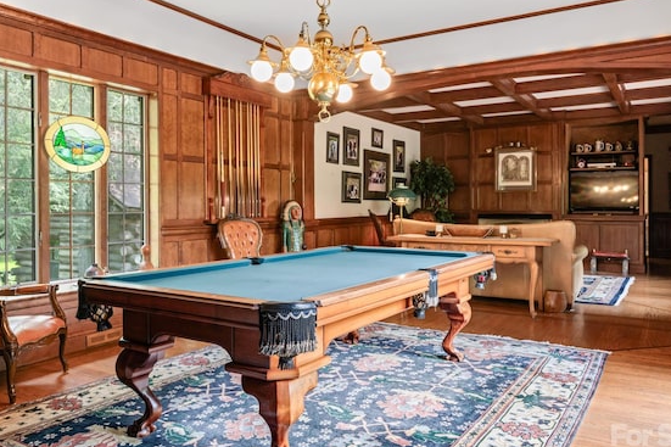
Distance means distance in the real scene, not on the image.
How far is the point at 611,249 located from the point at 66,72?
8.96 meters

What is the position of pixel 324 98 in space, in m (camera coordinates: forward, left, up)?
(3.60, 0.07, 0.86)

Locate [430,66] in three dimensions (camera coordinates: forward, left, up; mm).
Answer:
(5923, -1076, 1774)

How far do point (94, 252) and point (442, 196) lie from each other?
7.37m

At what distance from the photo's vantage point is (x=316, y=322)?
2070mm

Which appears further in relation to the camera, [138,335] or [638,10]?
[638,10]

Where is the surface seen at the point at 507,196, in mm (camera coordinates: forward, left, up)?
(10394, -3440, 535)

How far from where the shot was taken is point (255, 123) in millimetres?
6476

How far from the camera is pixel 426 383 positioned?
3.49 metres

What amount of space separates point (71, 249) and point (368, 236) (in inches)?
224

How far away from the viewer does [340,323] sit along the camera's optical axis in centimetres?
248

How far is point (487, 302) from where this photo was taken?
637 cm

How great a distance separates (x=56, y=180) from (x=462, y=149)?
26.9 ft

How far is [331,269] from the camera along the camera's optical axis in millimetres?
3282

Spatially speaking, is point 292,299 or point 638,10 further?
point 638,10

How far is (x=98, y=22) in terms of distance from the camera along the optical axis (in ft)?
15.3

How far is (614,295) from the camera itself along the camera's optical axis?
6.77 meters

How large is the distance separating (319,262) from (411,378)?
3.37ft

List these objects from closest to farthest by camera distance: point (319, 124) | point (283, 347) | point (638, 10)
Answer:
point (283, 347), point (638, 10), point (319, 124)

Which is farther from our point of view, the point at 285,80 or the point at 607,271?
the point at 607,271

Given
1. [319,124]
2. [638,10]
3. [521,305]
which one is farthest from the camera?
[319,124]

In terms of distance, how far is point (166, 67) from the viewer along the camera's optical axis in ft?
17.7

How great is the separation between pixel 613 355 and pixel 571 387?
101 cm
